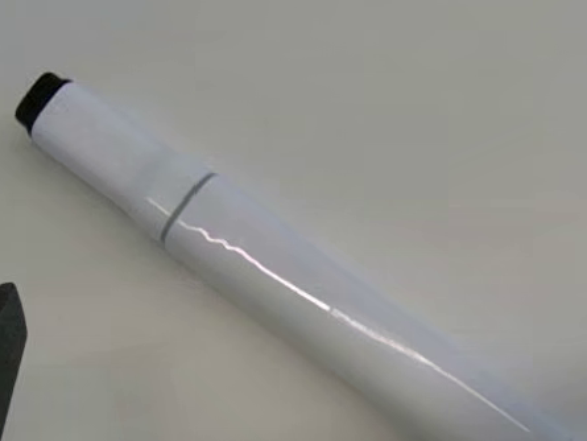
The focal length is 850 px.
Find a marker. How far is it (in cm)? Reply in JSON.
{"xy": [223, 235], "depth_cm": 14.7}
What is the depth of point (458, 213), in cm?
15.9
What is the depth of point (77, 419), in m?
0.157
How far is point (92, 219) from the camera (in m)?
0.162
